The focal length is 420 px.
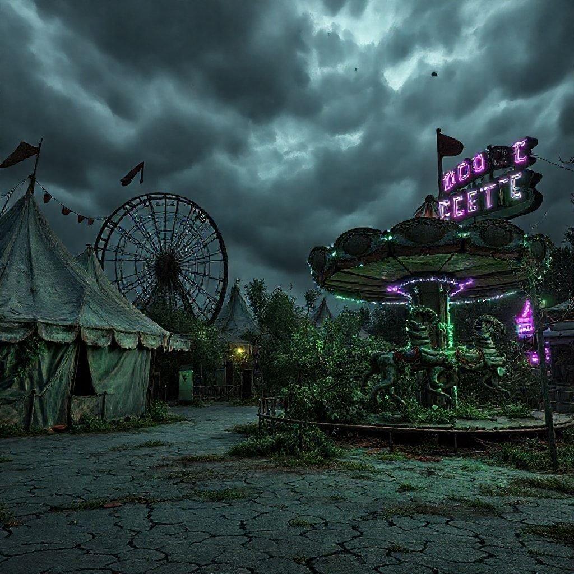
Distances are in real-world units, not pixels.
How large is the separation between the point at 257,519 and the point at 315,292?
28.6 meters

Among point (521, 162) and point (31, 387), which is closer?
point (31, 387)

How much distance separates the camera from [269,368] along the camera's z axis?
22.8 m

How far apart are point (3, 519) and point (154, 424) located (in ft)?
27.3

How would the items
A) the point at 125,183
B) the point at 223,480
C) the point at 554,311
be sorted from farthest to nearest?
the point at 125,183
the point at 554,311
the point at 223,480

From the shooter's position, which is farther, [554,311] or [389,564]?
[554,311]

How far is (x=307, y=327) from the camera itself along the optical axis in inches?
770

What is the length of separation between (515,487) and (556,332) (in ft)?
52.8

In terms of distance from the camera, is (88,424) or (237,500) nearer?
(237,500)

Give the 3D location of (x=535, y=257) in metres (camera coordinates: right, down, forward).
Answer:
(5.82, -0.69, 9.84)

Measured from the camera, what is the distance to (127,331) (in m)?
12.1

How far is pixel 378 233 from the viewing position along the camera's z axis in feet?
31.8

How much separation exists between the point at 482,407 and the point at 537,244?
15.8ft

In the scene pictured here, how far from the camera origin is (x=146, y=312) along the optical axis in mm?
25922

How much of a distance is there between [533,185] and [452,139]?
368 centimetres

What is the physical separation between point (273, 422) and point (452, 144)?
1243 cm

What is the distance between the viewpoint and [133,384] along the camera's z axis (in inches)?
516

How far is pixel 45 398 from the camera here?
10398 millimetres

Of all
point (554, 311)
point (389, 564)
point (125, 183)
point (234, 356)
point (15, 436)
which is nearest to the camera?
point (389, 564)

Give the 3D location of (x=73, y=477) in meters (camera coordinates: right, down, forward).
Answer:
(-2.89, 2.58, 5.67)

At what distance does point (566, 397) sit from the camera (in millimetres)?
15914

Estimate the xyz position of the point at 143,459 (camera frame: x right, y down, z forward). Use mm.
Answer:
(-2384, 2858, 6945)

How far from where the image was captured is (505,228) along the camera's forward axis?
9.20 metres
